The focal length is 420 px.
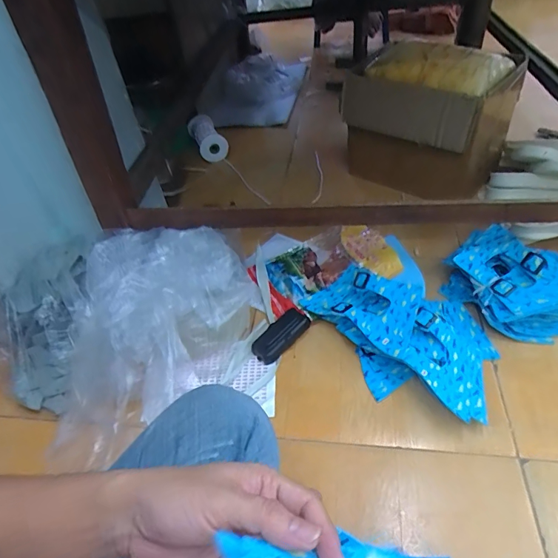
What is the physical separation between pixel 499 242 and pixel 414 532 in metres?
0.489

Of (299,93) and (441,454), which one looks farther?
(299,93)

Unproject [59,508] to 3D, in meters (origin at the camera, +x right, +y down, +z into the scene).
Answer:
(-0.139, 0.145, 0.265)

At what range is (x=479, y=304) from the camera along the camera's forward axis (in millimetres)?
705

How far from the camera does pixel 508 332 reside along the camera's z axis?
2.242 feet

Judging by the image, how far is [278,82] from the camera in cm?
151.9

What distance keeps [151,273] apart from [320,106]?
42.17 inches

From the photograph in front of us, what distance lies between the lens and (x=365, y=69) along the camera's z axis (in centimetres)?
93.1

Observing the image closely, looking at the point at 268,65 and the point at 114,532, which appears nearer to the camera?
the point at 114,532

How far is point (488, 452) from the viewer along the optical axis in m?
0.569

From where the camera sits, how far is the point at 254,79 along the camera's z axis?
1708 millimetres

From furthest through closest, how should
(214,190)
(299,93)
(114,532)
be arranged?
(299,93), (214,190), (114,532)

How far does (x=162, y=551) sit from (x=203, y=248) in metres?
0.526

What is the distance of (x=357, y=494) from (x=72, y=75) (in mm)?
670

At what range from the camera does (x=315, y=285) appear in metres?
0.799

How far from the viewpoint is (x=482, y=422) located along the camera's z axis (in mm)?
581

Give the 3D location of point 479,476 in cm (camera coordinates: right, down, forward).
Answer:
(26.3, 25.9, 54.7)

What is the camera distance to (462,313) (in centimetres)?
73.3

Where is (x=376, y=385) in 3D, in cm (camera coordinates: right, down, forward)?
(15.2, 16.6, 65.2)

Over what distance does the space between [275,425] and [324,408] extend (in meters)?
0.077

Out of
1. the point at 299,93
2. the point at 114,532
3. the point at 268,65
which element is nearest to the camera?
the point at 114,532

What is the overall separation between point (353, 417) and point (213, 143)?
34.82 inches
